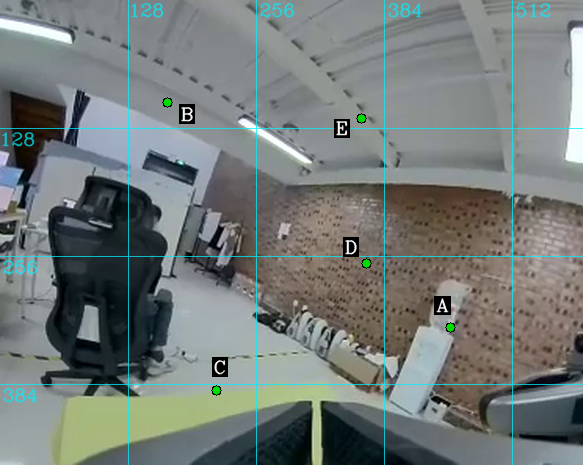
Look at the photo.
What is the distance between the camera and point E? ~8.9 feet
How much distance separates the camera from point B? ~10.5 feet
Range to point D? ~9.9 feet
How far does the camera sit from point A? ~5.9 feet
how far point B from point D ~11.9 feet
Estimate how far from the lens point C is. ~4.6 feet
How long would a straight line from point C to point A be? ~6.9 feet
